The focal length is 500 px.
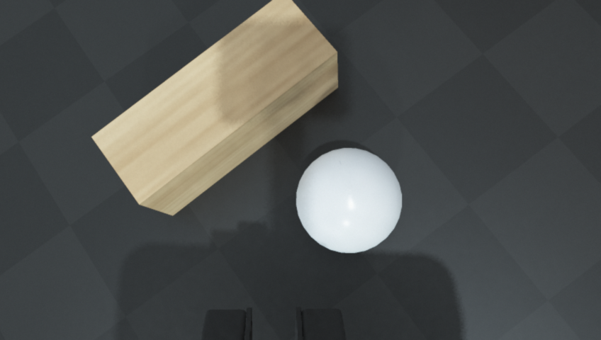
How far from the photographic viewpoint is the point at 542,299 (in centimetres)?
19.7

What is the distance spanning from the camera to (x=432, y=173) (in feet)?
0.690

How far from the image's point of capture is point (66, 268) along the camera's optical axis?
0.705 ft

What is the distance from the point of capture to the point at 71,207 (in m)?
0.220

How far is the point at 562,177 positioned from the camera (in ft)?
0.675

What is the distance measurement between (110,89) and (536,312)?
8.07 inches

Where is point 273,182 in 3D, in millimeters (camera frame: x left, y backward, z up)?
(12, -215, -5)

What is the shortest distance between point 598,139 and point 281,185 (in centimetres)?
13.3

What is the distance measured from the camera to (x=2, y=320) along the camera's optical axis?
0.213m

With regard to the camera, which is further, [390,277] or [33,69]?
[33,69]

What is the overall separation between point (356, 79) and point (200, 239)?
0.318 ft

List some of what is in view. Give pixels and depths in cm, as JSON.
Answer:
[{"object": "block", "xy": [220, 108], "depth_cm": 18.5}, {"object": "ball", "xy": [349, 200], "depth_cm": 17.1}]

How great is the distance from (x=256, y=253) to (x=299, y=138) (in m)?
0.052

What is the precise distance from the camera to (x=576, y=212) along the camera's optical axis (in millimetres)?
203

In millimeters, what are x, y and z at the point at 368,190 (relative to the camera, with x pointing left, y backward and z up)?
(-24, -172, -7)

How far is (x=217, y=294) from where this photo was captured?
20.8cm

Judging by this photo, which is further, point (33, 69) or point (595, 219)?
point (33, 69)
